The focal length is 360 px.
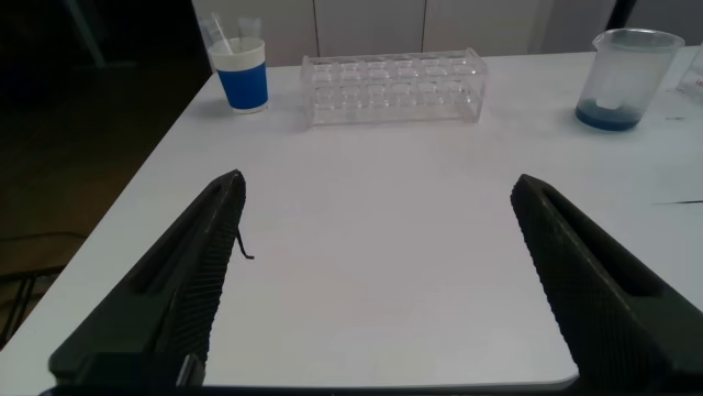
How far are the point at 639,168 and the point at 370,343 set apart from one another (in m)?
0.362

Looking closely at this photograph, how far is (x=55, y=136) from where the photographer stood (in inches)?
84.27

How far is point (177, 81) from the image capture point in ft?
8.772

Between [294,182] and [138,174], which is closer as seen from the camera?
[294,182]

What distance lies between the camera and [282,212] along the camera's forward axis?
36.6 centimetres

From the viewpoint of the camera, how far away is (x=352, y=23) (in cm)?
128.6

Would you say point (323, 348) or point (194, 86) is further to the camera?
point (194, 86)

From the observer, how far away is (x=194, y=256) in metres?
0.081

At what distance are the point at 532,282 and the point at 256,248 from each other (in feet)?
0.789

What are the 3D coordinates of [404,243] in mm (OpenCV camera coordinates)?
(55, 43, 326)

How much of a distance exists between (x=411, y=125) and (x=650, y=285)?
425 millimetres

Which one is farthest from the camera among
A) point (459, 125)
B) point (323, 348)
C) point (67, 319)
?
point (459, 125)

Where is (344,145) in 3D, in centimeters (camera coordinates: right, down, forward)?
(0.0, -6.5, 45.5)

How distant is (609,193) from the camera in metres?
0.362

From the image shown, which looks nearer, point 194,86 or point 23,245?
point 23,245

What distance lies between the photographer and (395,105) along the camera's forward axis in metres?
0.483

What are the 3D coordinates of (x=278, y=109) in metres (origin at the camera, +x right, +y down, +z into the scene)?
(-0.101, -0.133, 0.542)

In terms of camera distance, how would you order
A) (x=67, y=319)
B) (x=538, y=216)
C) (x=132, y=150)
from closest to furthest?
(x=538, y=216)
(x=67, y=319)
(x=132, y=150)

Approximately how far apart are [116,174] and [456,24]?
173.4 cm

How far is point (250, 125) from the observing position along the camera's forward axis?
50.7 centimetres

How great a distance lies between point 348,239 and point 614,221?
0.252m

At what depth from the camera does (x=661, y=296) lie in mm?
71

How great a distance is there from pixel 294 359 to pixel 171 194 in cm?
24.7
